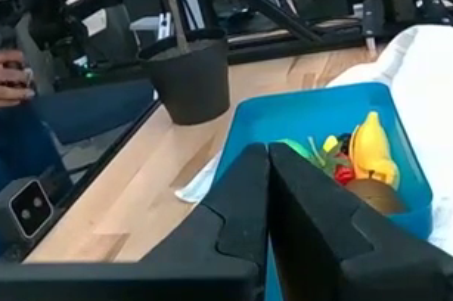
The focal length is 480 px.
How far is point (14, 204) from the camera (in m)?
0.431
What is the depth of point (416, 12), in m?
0.725
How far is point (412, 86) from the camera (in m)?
0.497
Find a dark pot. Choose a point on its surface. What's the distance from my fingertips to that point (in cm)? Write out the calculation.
Where the fingertips would meet: pixel (273, 163), depth ~ 10.9 cm
Dark pot: pixel (189, 74), depth ~ 58.9 cm
Forward = object depth - fingertip depth = 58.9 - 10.9 = 48.0 cm
Right of the fingertips ~ -5.6 cm
Down from the fingertips ~ -2.7 cm
Straight-line distance = sqrt(forward**2 + right**2 + down**2) = sqrt(48.0**2 + (-5.6)**2 + (-2.7)**2) = 48.4 cm
